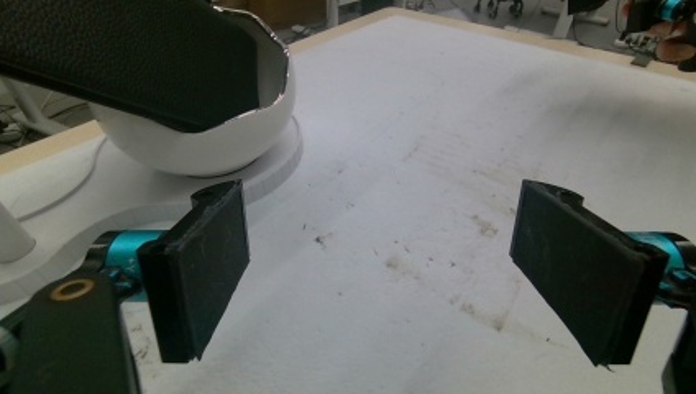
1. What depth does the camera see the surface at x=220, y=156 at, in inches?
Close to 9.2 inches.
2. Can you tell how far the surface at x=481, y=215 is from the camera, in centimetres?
Close to 26.2 centimetres.
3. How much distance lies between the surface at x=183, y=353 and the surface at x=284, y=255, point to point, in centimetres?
~16.2 centimetres
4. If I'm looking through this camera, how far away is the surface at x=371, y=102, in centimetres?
Maybe 39.0 centimetres.
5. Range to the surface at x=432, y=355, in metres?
I'd estimate 0.184 metres.
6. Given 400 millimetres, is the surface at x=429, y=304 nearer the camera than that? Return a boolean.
true
